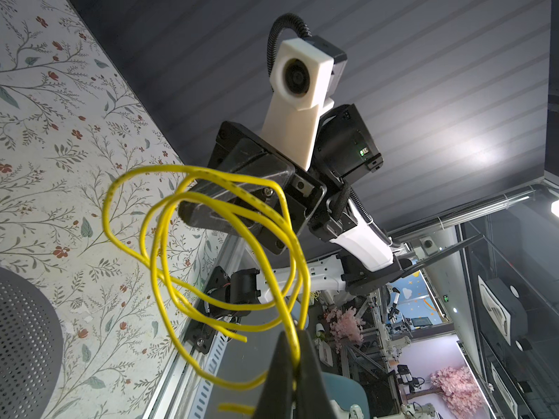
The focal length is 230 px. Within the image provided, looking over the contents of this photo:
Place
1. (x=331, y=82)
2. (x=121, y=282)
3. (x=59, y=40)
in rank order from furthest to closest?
(x=59, y=40) → (x=121, y=282) → (x=331, y=82)

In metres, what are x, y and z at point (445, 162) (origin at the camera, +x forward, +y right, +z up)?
(0.660, 0.486, 0.128)

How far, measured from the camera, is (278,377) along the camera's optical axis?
0.070 m

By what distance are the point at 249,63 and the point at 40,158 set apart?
45.6 centimetres

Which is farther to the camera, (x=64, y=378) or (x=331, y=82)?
(x=64, y=378)

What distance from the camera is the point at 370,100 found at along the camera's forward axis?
1.995ft

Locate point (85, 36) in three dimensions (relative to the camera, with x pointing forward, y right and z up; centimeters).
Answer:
(53.8, -42.1, 35.4)

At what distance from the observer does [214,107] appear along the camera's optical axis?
666 mm

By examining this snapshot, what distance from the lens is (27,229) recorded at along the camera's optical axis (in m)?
0.342

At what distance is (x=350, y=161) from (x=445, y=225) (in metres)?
0.686

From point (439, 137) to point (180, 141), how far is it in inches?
29.48

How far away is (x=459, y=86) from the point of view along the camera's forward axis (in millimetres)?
566

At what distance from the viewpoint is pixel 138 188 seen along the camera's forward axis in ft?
1.717

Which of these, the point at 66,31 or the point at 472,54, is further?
the point at 472,54

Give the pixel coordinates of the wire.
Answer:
(154,261)

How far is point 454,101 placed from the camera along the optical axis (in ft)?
1.912

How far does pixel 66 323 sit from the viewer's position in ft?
1.126

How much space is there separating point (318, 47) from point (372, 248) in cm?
33.1
